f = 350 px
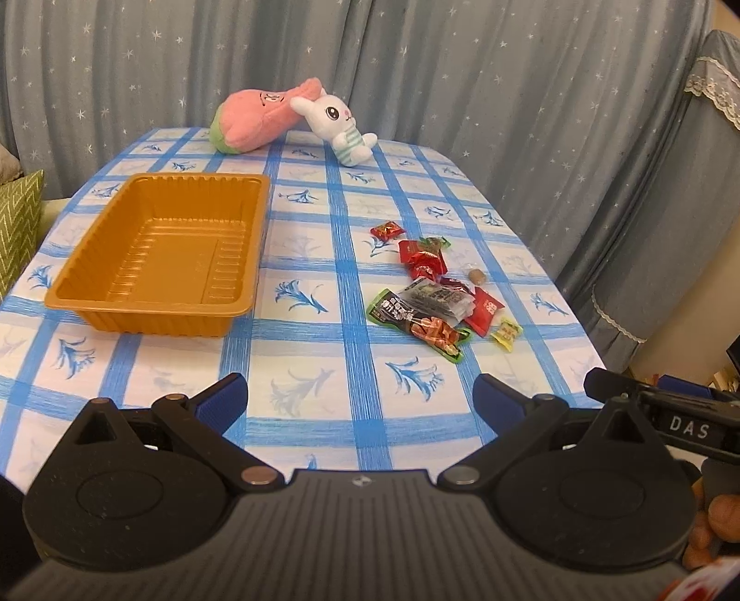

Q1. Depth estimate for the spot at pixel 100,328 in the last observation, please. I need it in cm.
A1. 28.0 centimeters

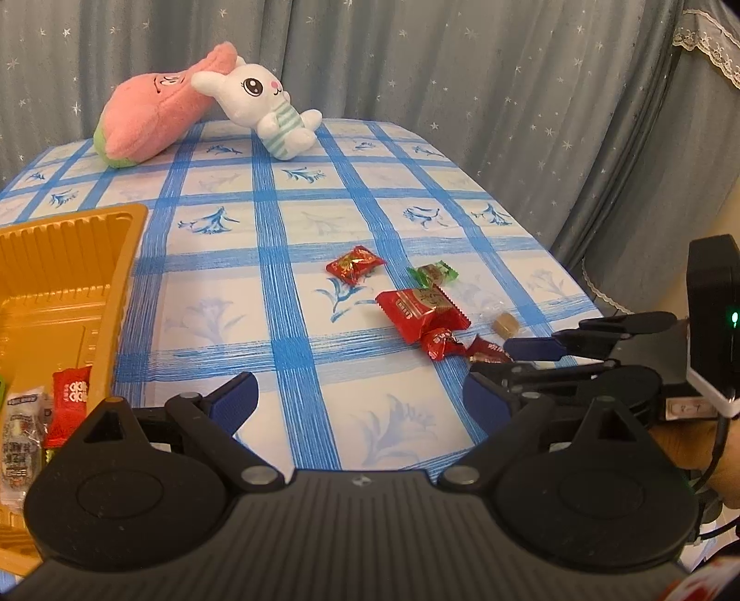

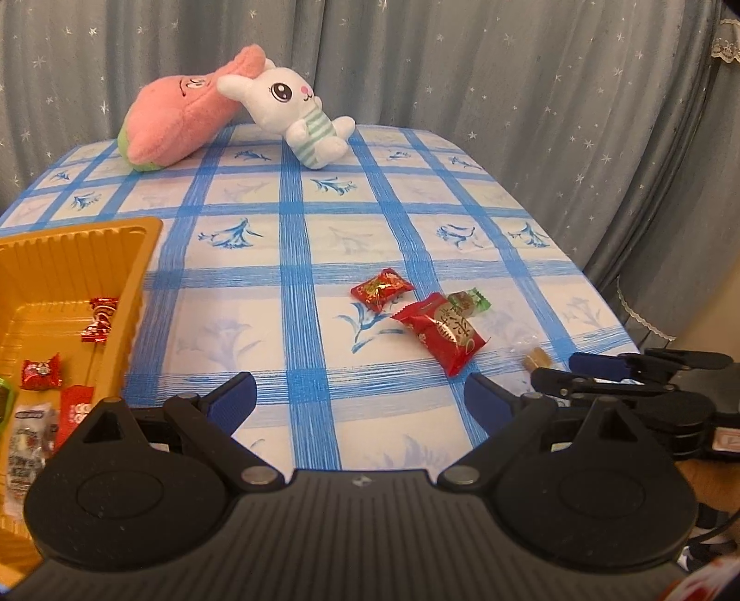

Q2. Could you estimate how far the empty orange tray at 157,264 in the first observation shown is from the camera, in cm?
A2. 37.8 centimeters

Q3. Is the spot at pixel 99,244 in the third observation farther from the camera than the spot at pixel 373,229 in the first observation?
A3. No

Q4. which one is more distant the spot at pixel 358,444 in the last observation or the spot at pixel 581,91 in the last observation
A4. The spot at pixel 581,91 in the last observation

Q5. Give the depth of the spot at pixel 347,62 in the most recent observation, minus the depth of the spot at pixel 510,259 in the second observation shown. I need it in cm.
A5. 19.2 centimeters

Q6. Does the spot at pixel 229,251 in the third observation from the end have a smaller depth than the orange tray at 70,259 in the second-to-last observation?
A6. No

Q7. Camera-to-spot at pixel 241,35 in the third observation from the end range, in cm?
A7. 66.3 centimeters

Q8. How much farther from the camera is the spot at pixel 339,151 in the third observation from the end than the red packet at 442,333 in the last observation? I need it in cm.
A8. 41.2 centimeters

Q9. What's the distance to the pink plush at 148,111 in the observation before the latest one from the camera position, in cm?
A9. 34.5 centimeters

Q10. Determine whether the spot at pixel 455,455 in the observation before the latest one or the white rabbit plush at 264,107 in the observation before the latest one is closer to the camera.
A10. The spot at pixel 455,455 in the observation before the latest one

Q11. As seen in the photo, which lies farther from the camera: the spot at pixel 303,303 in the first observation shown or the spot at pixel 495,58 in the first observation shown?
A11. The spot at pixel 495,58 in the first observation shown

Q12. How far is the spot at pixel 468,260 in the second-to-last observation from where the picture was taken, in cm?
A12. 36.0 centimeters

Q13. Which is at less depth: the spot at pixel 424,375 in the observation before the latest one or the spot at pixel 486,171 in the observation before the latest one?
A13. The spot at pixel 424,375 in the observation before the latest one

